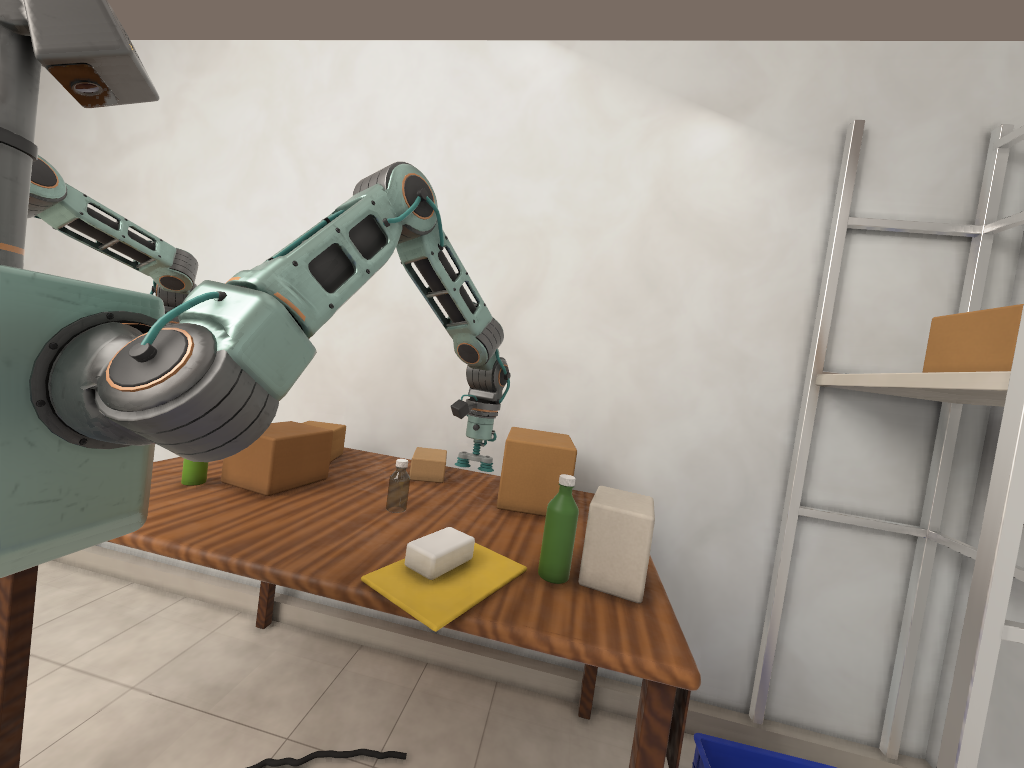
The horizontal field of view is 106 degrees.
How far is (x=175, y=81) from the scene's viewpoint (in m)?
1.851

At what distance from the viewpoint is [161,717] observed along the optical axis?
124.7cm

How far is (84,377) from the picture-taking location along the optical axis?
0.310m

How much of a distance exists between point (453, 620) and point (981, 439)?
1.868 meters

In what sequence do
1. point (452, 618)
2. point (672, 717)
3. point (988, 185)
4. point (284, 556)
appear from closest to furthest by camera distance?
point (452, 618)
point (672, 717)
point (284, 556)
point (988, 185)

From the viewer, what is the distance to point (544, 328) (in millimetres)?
1582

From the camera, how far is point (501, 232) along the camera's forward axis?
1605 mm

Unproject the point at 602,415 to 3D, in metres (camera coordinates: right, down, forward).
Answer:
(0.362, 0.126, 1.549)

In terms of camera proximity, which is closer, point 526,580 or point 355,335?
point 526,580

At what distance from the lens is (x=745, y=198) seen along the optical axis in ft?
4.765

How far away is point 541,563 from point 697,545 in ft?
3.188

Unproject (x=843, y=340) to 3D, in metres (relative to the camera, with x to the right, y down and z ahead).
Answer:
(1.204, -0.158, 1.406)

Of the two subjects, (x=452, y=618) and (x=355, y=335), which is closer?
(x=452, y=618)

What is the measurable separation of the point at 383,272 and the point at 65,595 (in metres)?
2.011

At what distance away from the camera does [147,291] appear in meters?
1.895

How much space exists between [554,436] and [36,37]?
125.7cm

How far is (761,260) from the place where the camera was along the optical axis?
4.746 feet

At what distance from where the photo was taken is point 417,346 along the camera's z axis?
1672mm

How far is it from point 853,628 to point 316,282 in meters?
2.032

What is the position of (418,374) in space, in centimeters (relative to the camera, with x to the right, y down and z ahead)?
(-40.4, -4.1, 167.3)

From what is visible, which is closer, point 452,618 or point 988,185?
point 452,618

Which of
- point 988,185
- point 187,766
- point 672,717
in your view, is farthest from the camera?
point 988,185

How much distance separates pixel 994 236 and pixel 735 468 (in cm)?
116.3
